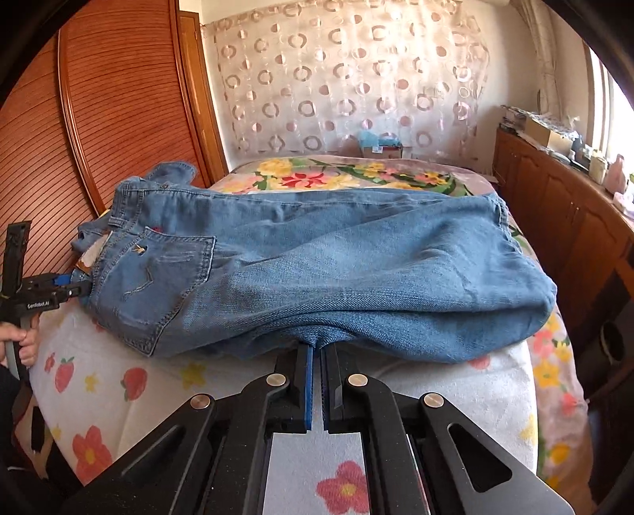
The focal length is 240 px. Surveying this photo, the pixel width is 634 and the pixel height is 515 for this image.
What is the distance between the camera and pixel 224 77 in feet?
5.401

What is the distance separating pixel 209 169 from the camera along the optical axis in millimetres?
1327

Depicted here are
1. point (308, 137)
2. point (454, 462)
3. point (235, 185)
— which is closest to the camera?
point (454, 462)

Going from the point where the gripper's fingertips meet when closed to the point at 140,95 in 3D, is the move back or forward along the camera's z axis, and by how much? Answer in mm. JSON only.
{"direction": "forward", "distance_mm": 582}

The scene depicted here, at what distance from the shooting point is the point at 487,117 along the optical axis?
1349 mm

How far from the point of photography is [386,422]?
58 mm

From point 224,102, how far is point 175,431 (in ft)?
8.279

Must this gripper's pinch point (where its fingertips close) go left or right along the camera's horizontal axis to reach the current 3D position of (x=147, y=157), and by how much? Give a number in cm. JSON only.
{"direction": "left", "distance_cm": 77.6}

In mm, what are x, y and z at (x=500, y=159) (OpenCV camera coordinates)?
(1435, -885, 1438)

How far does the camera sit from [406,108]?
156.6 centimetres

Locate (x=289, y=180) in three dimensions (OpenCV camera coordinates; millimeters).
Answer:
(-132, -453, 1187)

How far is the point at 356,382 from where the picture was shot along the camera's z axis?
7.8cm

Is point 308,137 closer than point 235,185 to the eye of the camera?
No

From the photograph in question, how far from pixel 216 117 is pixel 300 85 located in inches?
33.77

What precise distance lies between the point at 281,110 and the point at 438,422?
7.445 feet

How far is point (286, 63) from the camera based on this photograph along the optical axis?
1.499 metres

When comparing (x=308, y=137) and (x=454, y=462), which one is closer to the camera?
(x=454, y=462)

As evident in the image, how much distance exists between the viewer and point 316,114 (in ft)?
5.821

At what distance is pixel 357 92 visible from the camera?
1.580 meters

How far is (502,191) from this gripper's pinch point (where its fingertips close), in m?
2.082

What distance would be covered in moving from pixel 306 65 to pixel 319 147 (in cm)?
74.3

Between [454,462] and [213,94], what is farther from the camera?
[213,94]

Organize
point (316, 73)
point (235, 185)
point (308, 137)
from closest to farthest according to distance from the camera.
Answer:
point (235, 185)
point (316, 73)
point (308, 137)

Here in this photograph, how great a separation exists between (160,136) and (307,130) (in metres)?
1.291

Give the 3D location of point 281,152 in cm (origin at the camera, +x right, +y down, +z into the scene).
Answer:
(-31.9, -107.2, 207.4)

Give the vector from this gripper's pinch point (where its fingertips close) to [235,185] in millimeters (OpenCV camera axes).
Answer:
(-411, -474, 1054)

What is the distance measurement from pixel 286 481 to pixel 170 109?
144.3cm
